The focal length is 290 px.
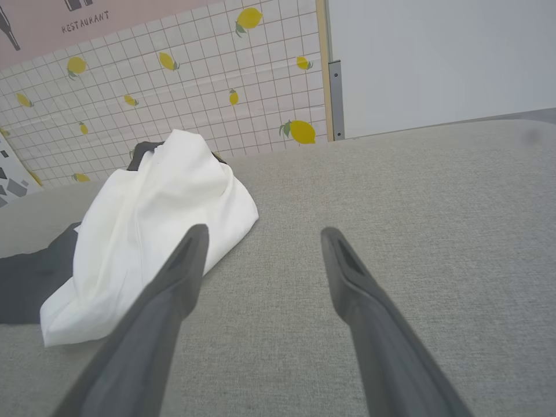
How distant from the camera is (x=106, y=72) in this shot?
863 mm

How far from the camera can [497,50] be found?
3.123 ft

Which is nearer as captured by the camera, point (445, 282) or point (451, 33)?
point (445, 282)

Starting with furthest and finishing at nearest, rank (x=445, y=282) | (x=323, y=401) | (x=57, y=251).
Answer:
(x=57, y=251) > (x=445, y=282) > (x=323, y=401)

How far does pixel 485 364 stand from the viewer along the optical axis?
178 mm

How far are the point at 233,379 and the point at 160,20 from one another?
932 millimetres

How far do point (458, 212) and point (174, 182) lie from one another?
274 millimetres

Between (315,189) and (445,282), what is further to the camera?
(315,189)

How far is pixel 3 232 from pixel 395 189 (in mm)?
583

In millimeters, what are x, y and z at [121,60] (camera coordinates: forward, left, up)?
(842, 482, 461)

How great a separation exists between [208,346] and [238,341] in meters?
0.024

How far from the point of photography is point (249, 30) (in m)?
0.794

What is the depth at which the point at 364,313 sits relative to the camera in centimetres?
7.7

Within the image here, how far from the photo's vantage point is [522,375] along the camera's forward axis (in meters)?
0.171

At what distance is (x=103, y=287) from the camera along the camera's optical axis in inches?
8.77

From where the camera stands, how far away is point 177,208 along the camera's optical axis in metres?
0.273

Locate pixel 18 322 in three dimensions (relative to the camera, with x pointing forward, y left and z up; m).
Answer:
(0.257, 0.256, -0.113)

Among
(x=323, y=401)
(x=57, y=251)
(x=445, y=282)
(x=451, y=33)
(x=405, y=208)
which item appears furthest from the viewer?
(x=451, y=33)

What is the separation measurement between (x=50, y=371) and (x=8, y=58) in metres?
1.121

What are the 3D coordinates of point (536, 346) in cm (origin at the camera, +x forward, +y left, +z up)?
(18.3, -16.0, -8.6)

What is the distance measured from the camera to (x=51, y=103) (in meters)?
0.924

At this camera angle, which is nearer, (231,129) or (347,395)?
(347,395)

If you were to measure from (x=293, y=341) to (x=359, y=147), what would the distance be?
0.319 metres
